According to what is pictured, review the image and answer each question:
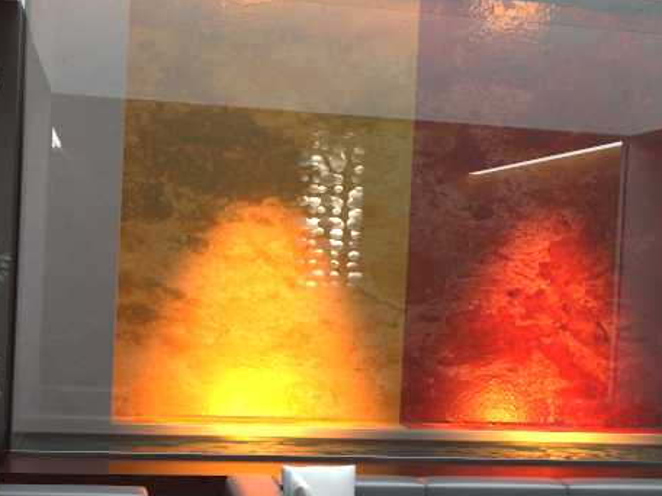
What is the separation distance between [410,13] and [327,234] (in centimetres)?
137

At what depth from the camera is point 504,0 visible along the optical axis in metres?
7.62

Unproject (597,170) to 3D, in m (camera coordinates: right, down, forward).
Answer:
(1.61, -0.47, 7.72)

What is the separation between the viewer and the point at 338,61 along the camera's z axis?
746 centimetres

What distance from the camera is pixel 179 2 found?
731 cm

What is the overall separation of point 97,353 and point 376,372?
159 centimetres

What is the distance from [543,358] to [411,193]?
1.28 m

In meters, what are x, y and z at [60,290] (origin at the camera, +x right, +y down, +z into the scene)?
(-1.50, 0.24, 7.19)

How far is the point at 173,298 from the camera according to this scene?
7300mm

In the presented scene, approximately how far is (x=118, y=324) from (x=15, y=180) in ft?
3.26

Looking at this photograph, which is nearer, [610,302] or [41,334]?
[41,334]

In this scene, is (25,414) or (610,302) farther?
(610,302)

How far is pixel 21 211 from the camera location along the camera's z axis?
23.5ft

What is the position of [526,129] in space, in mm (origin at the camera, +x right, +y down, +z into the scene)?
(1162, -702, 7646)

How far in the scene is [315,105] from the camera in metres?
7.43

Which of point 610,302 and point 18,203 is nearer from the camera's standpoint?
point 18,203

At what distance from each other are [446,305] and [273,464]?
1.38m

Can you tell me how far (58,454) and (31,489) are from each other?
1407mm

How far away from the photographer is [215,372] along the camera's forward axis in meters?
7.33

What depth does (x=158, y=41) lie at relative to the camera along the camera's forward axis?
729 cm

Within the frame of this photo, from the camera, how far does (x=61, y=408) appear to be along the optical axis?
719 centimetres
